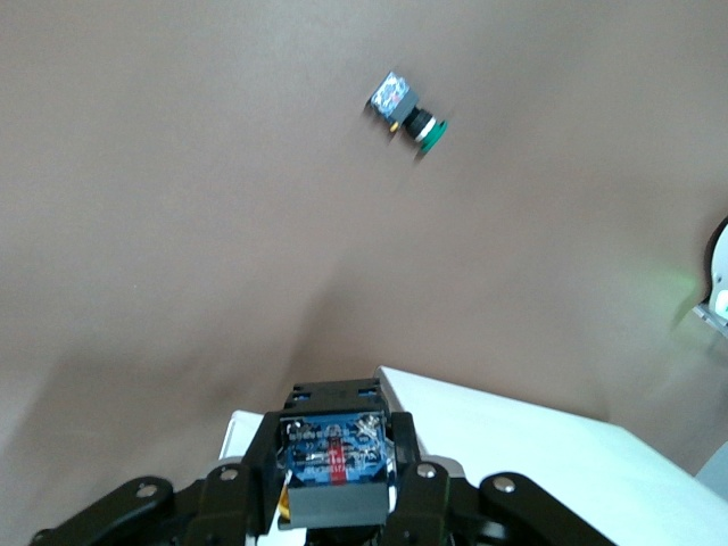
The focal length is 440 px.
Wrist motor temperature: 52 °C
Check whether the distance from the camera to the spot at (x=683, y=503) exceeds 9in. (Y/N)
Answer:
Y.
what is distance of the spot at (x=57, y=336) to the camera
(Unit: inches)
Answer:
Roughly 17.4in.
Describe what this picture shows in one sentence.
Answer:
A black robot gripper with exposed electronics is at the bottom edge, above a plain brownish-grey surface with a small part lying on it, a white panel, and a white object partly in view at the right.
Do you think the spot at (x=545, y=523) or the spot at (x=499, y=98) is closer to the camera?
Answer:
The spot at (x=545, y=523).
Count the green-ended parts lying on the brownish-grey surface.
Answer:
Just one
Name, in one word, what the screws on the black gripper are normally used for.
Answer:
Fastening
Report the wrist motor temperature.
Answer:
52 °C
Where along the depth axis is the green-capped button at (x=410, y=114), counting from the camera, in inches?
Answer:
Roughly 17.0in.
